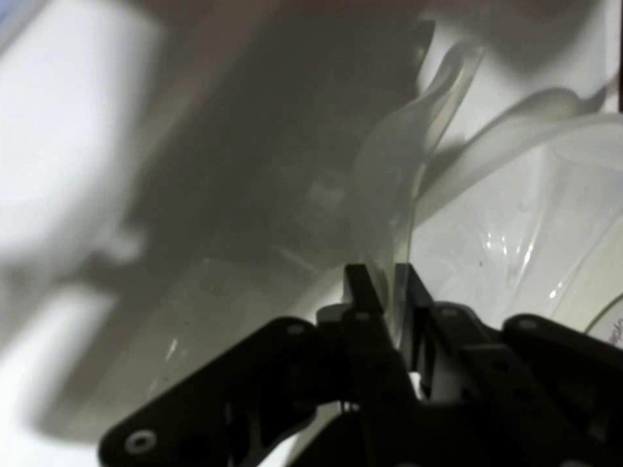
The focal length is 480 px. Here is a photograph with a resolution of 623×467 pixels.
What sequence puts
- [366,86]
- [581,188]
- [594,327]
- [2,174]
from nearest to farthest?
[2,174]
[366,86]
[581,188]
[594,327]

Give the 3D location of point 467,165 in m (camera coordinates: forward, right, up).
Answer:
(0.265, 0.086, 0.037)

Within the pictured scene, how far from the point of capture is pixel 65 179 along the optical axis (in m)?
0.13

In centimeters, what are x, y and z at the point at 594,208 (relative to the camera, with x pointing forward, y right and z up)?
(37.3, 21.7, 1.9)

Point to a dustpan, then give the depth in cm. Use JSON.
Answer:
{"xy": [559, 214], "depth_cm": 36.9}

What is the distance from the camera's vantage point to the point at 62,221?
13.5 cm

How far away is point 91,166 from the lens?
135 mm

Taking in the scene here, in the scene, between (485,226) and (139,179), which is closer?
(139,179)

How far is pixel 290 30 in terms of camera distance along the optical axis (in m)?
0.16

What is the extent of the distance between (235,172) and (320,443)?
101mm

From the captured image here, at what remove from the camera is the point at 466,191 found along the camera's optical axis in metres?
0.28

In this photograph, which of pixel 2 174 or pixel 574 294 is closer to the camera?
pixel 2 174

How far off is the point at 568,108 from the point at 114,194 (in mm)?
308

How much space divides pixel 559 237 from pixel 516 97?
163mm

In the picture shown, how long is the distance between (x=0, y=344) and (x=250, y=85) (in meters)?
0.11

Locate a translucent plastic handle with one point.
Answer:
[393, 181]

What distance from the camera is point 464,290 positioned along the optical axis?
12.47 inches

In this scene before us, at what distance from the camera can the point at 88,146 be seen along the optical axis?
13.4cm

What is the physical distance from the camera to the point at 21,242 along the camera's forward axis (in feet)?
0.43
